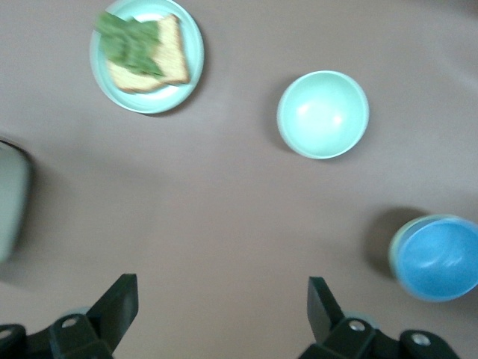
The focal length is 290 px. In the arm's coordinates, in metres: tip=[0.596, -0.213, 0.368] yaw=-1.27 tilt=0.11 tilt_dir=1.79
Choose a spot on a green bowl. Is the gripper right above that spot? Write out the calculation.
Green bowl: pixel (393, 253)
Spot straight below the gripper: (257, 200)
Offset right in the picture ≈ 0.223 m
Offset up in the picture ≈ -0.081 m
Picture right, in the arm's axes = (cos(yaw), sin(yaw)) = (cos(-1.27), sin(-1.27)) = (0.296, -0.955)
Picture up, in the arm's axes = (-sin(yaw), cos(yaw)) = (0.955, 0.296)
Move = offset right · picture right + offset up · picture up = 0.223 · (0.296, -0.955) + (-0.081) · (0.955, 0.296) = (-0.011, -0.237) m
Goal = tip + move = (0.596, -0.213) + (-0.011, -0.237) = (0.585, -0.450) m
Distance to move = √((-0.011)² + (-0.237)²) = 0.237 m
Lined up (within 0.02 m)? 0.237 ≥ 0.02, so no
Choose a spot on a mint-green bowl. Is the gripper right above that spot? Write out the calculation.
Mint-green bowl: pixel (323, 113)
Spot straight below the gripper: (257, 200)
Offset right in the picture ≈ 0.114 m
Offset up in the picture ≈ 0.152 m
Picture right, in the arm's axes = (cos(yaw), sin(yaw)) = (cos(-1.27), sin(-1.27)) = (0.296, -0.955)
Picture up, in the arm's axes = (-sin(yaw), cos(yaw)) = (0.955, 0.296)
Move = offset right · picture right + offset up · picture up = 0.114 · (0.296, -0.955) + 0.152 · (0.955, 0.296) = (0.179, -0.064) m
Goal = tip + move = (0.596, -0.213) + (0.179, -0.064) = (0.775, -0.277) m
Distance to move = √(0.179² + (-0.064)²) = 0.190 m
Lined up (within 0.02 m)? 0.190 ≥ 0.02, so no
